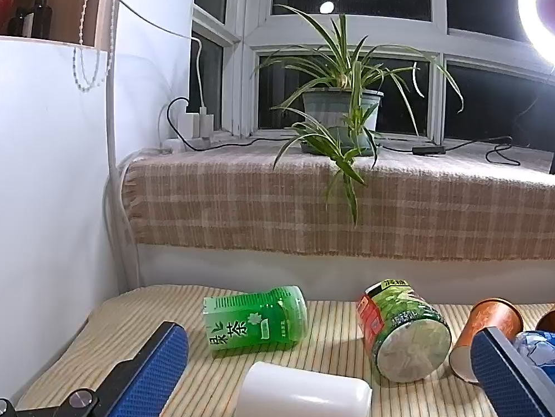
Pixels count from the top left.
[request] Counting objects from the left edge of the photo, would the green-and-red cup near (404,338) be counted before the white cup near (304,411)?
[reply] no
[request] In a horizontally flipped copy of this photo, which side of the white cup near (304,411) would the green-and-red cup near (404,338) be on: right or left?
[reply] left
[request] If the robot must leave behind whichever item appears nearer the bottom of the photo, which of the white cup near (304,411) or the green-and-red cup near (404,338) does it take?
[reply] the green-and-red cup
